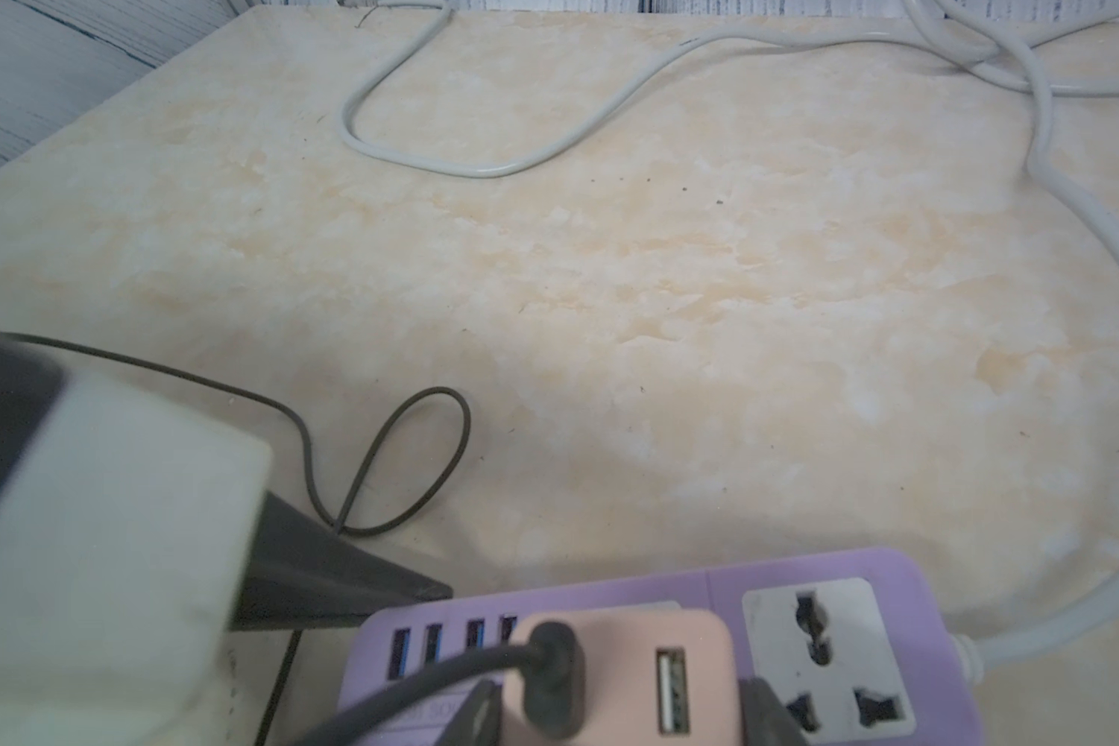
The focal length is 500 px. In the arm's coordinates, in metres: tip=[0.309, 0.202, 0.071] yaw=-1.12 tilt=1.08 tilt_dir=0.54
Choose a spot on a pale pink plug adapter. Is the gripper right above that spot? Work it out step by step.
Pale pink plug adapter: at (659, 736)
Going straight down, the gripper lands at: (622, 679)
Gap right in the image ≈ 0.009 m
Gap up in the image ≈ -0.010 m
Image right, in the arm's axes = (cos(yaw), sin(yaw)) = (cos(-1.12), sin(-1.12)) = (0.436, -0.900)
Image up, in the arm's axes = (-sin(yaw), cos(yaw)) = (0.900, 0.436)
Move = gap right · image right + gap up · image up = 0.009 · (0.436, -0.900) + (-0.010) · (0.900, 0.436) = (-0.005, -0.012) m
Goal = tip + move = (0.309, 0.202) + (-0.005, -0.012) = (0.304, 0.190) m
Length of the move = √((-0.005)² + (-0.012)²) = 0.013 m
Lined up (within 0.02 m)? 0.013 < 0.02, so yes
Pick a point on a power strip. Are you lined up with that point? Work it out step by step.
Power strip: at (833, 621)
Going straight down, the gripper lands at: (622, 679)
Gap right in the image ≈ 0.045 m
Gap up in the image ≈ 0.014 m
Image right, in the arm's axes = (cos(yaw), sin(yaw)) = (cos(-1.12), sin(-1.12)) = (0.436, -0.900)
Image up, in the arm's axes = (-sin(yaw), cos(yaw)) = (0.900, 0.436)
Move = gap right · image right + gap up · image up = 0.045 · (0.436, -0.900) + 0.014 · (0.900, 0.436) = (0.032, -0.034) m
Goal = tip + move = (0.309, 0.202) + (0.032, -0.034) = (0.341, 0.168) m
Length of the move = √(0.032² + (-0.034)²) = 0.047 m
Lined up (within 0.02 m)? 0.047 ≥ 0.02, so no
